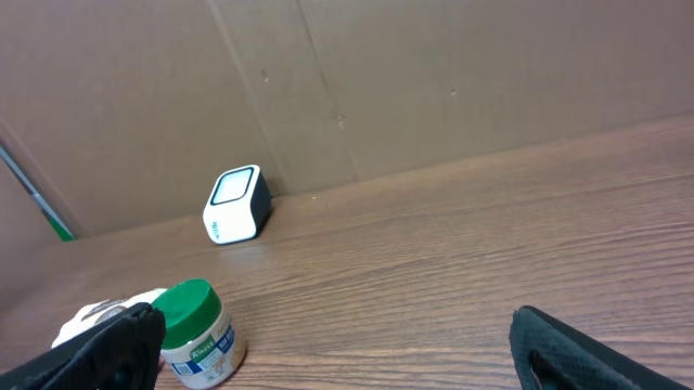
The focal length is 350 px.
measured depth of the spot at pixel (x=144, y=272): 60 centimetres
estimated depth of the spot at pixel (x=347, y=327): 34 centimetres
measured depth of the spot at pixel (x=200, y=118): 67 centimetres
